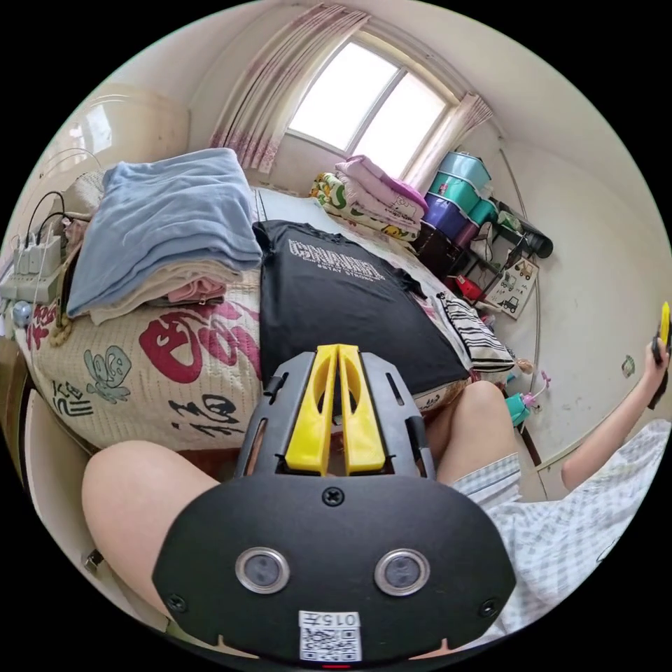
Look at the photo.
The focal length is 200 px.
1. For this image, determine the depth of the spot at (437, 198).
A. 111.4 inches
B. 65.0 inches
B. 65.0 inches
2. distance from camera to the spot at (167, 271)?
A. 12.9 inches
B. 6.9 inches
B. 6.9 inches
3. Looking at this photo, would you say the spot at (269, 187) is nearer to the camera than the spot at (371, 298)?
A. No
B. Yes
A. No
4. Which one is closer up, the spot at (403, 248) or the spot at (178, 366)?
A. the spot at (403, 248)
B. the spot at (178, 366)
B. the spot at (178, 366)
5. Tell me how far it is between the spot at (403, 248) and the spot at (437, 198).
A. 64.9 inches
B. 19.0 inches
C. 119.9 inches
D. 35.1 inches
D. 35.1 inches
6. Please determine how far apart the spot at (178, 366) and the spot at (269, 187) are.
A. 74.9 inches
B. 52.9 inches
A. 74.9 inches
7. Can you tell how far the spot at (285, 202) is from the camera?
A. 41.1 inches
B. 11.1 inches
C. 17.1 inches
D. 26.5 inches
A. 41.1 inches
